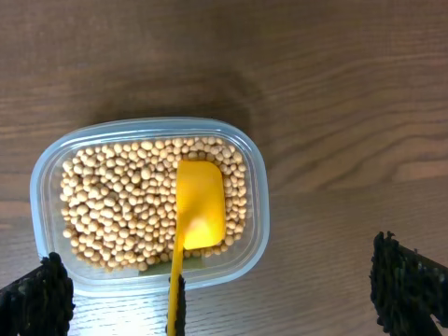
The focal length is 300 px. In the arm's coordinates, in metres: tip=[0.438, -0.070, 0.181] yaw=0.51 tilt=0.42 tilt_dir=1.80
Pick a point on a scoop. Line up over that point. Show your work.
Scoop: pixel (199, 187)
Where the gripper would land: (189, 213)
Gap right in the image ≈ 0.007 m
Gap up in the image ≈ 0.018 m
Image right, in the arm's axes = (cos(yaw), sin(yaw)) = (cos(0.51), sin(0.51)) = (0.873, 0.488)
Image up, in the arm's axes = (-sin(yaw), cos(yaw)) = (-0.488, 0.873)
Move = gap right × image right + gap up × image up = 0.007 × (0.873, 0.488) + 0.018 × (-0.488, 0.873) = (-0.003, 0.019) m
New position = tip + move = (0.438, -0.070) + (-0.003, 0.019) = (0.435, -0.051) m
Length of the move = √((-0.003)² + 0.019²) = 0.019 m
Lined up already (within 0.02 m)? 0.019 < 0.02, so yes
